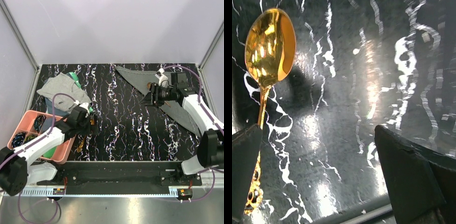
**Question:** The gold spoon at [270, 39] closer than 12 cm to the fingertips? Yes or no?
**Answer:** yes

